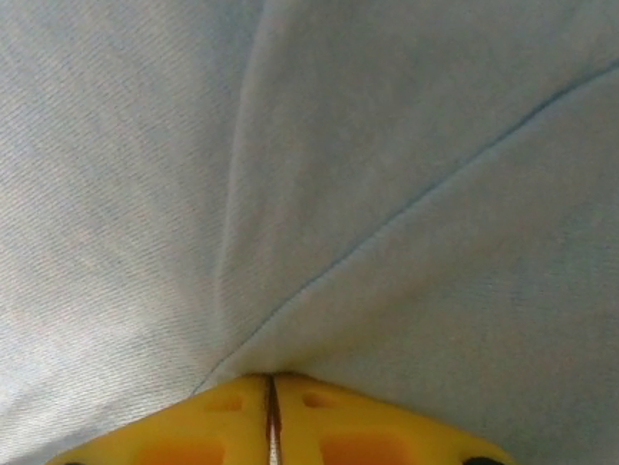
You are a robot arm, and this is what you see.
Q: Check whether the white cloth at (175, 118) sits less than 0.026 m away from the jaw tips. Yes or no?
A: No.
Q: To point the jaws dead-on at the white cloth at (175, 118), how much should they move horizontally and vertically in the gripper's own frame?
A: Left by 0.014 m, up by 0.047 m.
